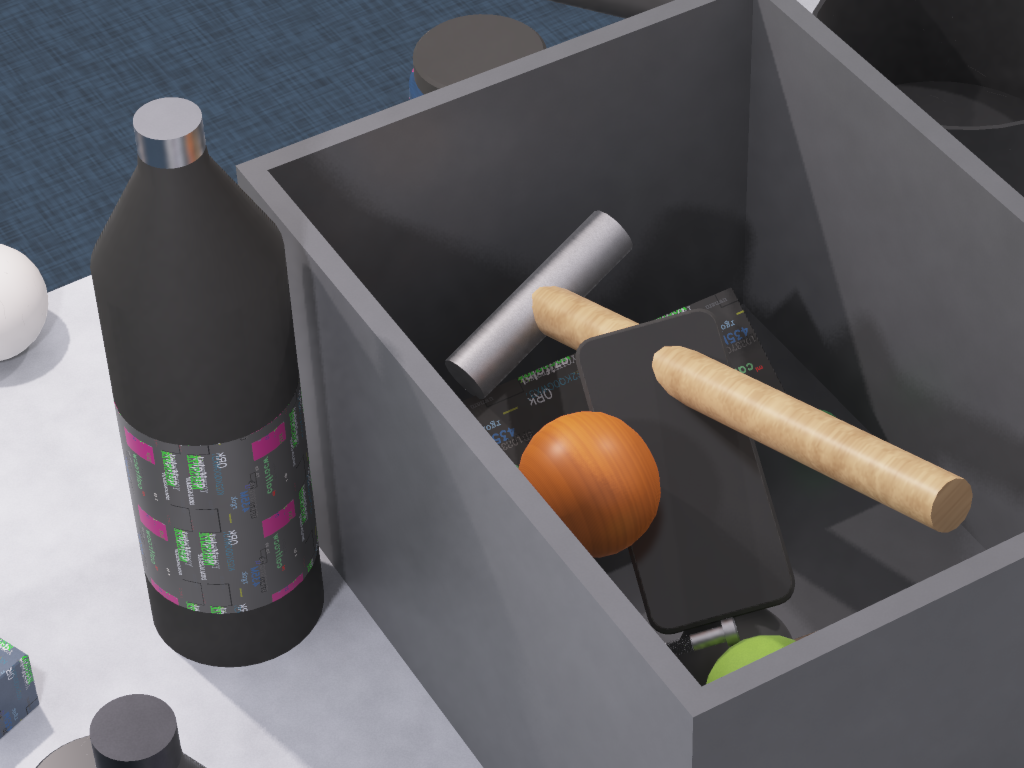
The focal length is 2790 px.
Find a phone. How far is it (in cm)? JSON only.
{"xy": [702, 478], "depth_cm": 130.1}
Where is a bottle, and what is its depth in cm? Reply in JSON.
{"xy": [208, 400], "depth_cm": 126.7}
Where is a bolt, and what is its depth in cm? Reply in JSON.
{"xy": [708, 638], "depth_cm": 126.0}
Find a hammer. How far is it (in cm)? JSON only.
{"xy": [699, 382], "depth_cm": 129.0}
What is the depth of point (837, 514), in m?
1.452
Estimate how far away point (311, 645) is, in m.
1.401
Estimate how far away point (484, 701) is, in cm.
130.0
